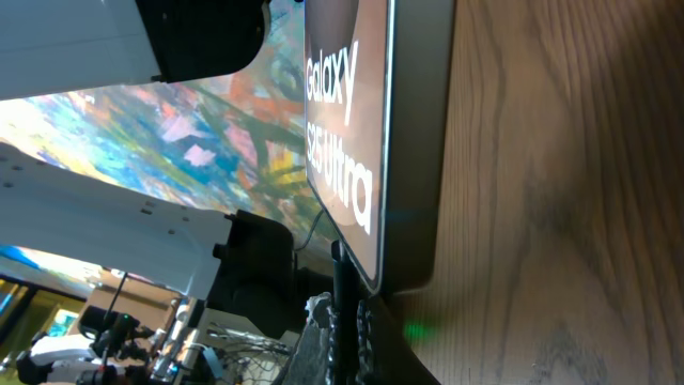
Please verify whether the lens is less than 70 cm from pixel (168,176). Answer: No
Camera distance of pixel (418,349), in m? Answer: 0.290 m
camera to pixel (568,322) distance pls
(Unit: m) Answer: 0.193 m
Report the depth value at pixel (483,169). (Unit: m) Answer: 0.311 m
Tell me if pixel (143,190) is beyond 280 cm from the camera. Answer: No
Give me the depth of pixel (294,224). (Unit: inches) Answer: 59.5 in
